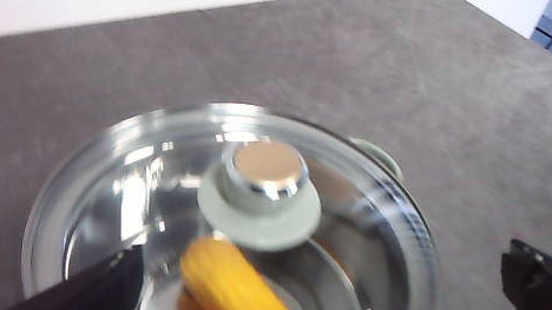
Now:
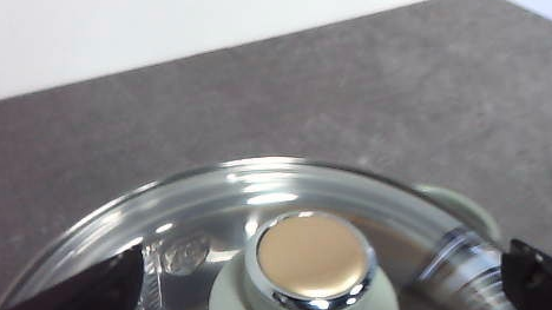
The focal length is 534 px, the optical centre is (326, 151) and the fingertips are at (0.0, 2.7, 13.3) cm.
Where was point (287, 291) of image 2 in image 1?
[251, 181]
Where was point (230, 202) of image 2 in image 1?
[210, 135]
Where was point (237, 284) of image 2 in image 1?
[217, 182]
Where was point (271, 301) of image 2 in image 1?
[241, 188]
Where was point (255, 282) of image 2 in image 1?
[231, 177]
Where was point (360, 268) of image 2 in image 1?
[296, 173]
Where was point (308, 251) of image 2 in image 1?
[266, 161]
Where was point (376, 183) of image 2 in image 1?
[317, 132]
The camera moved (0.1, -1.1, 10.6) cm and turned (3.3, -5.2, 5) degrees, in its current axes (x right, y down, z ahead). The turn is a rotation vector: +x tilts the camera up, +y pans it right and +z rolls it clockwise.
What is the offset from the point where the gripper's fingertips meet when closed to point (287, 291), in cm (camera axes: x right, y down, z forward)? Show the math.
Match in image 1: (251, 181)
Lens distortion: small
Corrected for the turn = (251, 181) rotated by (-3.3, 5.2, -5) degrees = (304, 216)
Parallax in y = 216 - 291 = -75 px
Pixels from centre = 216 - 151 = 65 px
Depth = (focal length * move down - pixels from centre * move ahead) / parallax = (534 * (-1.1) - 65 * 10.6) / (-75) = (-587.4 - 689) / (-75) = -1276.4 / (-75) = 17.0 cm
Right of the camera = (x - centre x) * depth / focal length = (287 - 326) * 17.0 / 534 = -1.2 cm
Down from the camera = (y - centre y) * depth / focal length = (291 - 151) * 17.0 / 534 = 4.5 cm
From the fingertips = (right, down, depth) - fingertips = (-1.2, 4.5, 17.0) - (0.0, 2.7, 13.3) = (-1.2, 1.8, 3.7) cm
If I closed now, would that point be between the fingertips? no
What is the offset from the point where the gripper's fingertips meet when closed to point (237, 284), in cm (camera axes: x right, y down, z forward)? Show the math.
Match in image 1: (217, 182)
Lens distortion: small
Corrected for the turn = (217, 182) rotated by (-3.3, 5.2, -5) degrees = (271, 220)
Parallax in y = 220 - 284 = -64 px
Pixels from centre = 220 - 151 = 69 px
Depth = (focal length * move down - pixels from centre * move ahead) / parallax = (534 * (-1.1) - 69 * 10.6) / (-64) = (-587.4 - 731.4) / (-64) = -1318.8 / (-64) = 20.6 cm
Right of the camera = (x - centre x) * depth / focal length = (237 - 326) * 20.6 / 534 = -3.4 cm
Down from the camera = (y - centre y) * depth / focal length = (284 - 151) * 20.6 / 534 = 5.1 cm
From the fingertips = (right, down, depth) - fingertips = (-3.4, 5.1, 20.6) - (0.0, 2.7, 13.3) = (-3.4, 2.4, 7.3) cm
If I closed now, would that point be between the fingertips? no
